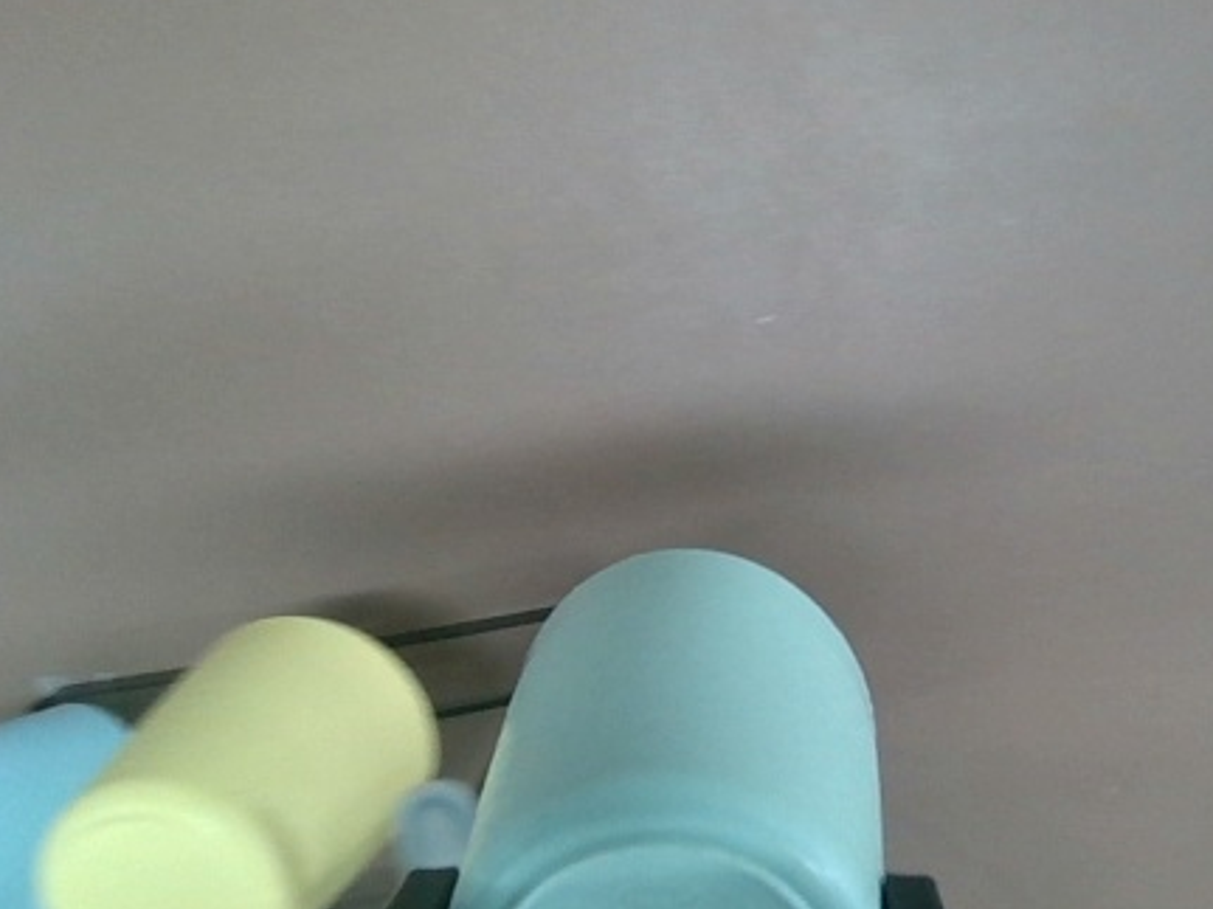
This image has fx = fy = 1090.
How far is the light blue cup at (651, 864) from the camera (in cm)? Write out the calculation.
True size ≈ 5.4 cm
Opposite edges: (464, 860), (880, 869)
Apparent size = √((880 - 464)² + (869 - 860)²) = 416 px
Distance = focal length · true size / apparent size = 1090 · 5.4 / 416 = 14.1 cm
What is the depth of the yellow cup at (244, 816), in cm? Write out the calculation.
True size ≈ 6.4 cm
Opposite edges: (144, 720), (331, 900)
Apparent size = √((331 - 144)² + (900 - 720)²) = 260 px
Distance = focal length · true size / apparent size = 1090 · 6.4 / 260 = 26.8 cm
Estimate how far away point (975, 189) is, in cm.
36.4
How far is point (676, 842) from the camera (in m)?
0.13
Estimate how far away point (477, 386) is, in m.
0.38
